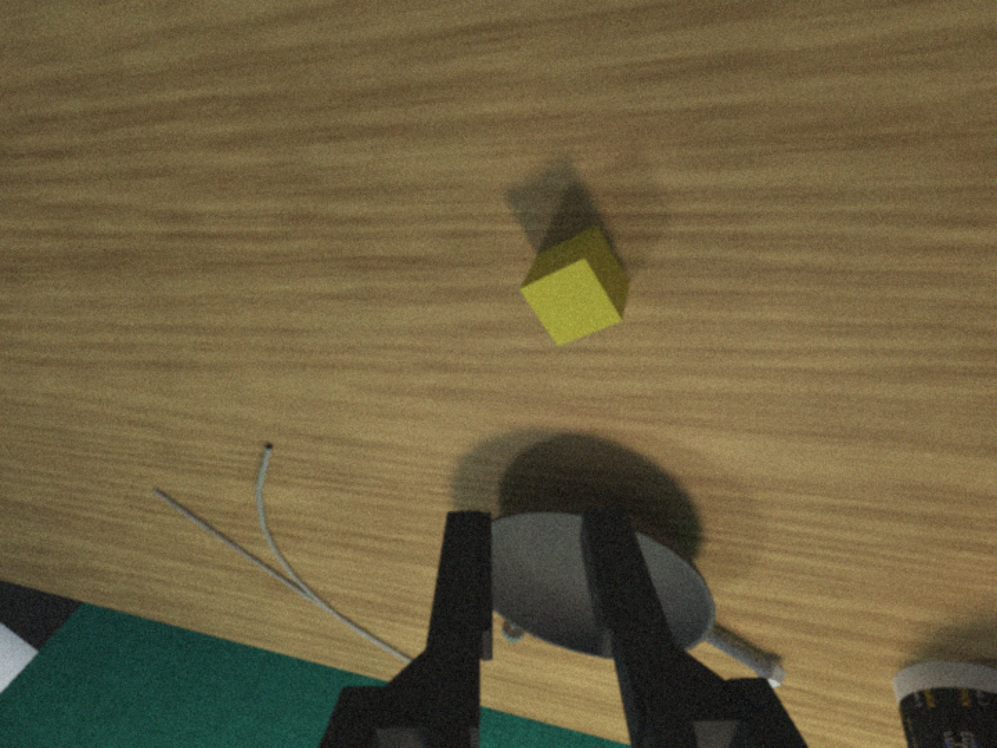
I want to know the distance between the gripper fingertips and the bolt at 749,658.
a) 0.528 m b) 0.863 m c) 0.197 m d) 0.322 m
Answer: d
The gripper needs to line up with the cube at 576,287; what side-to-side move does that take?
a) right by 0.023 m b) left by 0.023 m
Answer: a
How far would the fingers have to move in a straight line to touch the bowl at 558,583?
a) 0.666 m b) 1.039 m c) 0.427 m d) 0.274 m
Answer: d
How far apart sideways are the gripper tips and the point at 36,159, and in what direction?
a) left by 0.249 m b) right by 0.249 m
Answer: a
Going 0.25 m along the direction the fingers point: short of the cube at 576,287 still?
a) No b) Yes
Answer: a
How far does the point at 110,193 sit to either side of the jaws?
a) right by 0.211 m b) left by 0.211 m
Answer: b
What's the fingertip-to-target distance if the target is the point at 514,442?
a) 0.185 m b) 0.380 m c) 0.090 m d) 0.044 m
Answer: a
